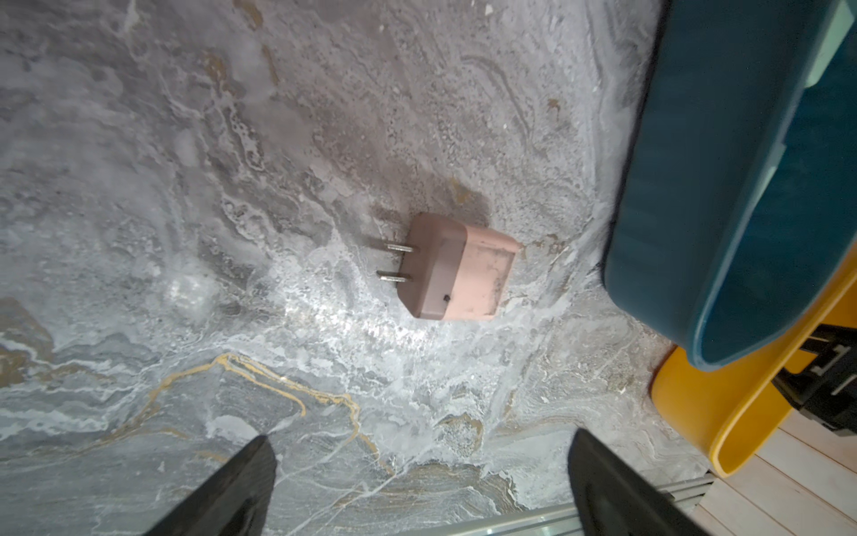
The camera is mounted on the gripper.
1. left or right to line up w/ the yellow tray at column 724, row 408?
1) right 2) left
1
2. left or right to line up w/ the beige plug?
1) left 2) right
2
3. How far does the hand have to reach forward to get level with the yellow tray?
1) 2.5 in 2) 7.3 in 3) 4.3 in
3
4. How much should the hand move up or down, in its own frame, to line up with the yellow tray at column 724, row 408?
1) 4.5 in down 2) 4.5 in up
1
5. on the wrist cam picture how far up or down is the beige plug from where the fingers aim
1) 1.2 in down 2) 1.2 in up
2
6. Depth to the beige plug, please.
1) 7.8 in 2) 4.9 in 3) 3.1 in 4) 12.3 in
2
